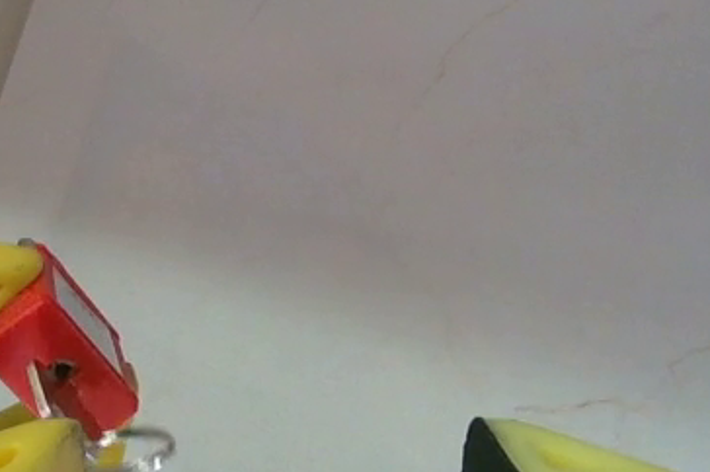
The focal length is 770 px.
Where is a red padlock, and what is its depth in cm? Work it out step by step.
Pixel: (47, 344)
Edges: (12, 301), (125, 425)
Size in the image = √((125 − 12)² + (425 − 301)²) = 168 px
Actual size ≈ 4.1 cm
Distance from the camera = focal length × actual size ÷ size in the image = 770 × 4.1 ÷ 168 = 18.8 cm
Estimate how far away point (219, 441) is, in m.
0.378
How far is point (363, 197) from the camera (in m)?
0.357
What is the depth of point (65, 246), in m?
0.564
